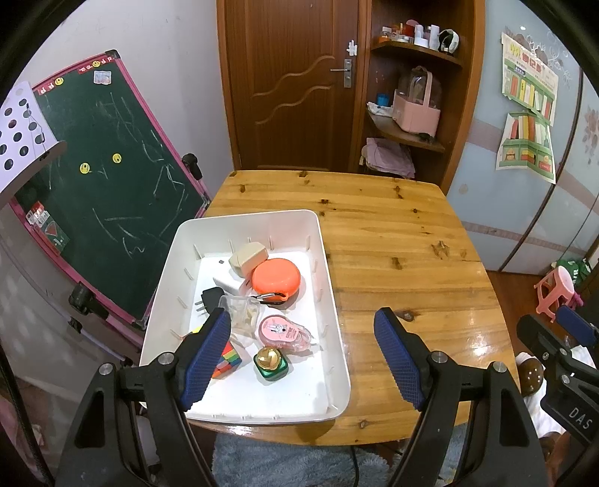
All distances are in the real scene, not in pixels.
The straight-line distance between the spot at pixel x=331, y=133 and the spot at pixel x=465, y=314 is 1.387 m.
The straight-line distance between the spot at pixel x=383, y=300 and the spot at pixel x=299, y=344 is 0.169 m.
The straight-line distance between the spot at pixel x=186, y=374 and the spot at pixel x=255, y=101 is 1.604 m.
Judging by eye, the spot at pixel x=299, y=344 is 0.286 m from the camera.
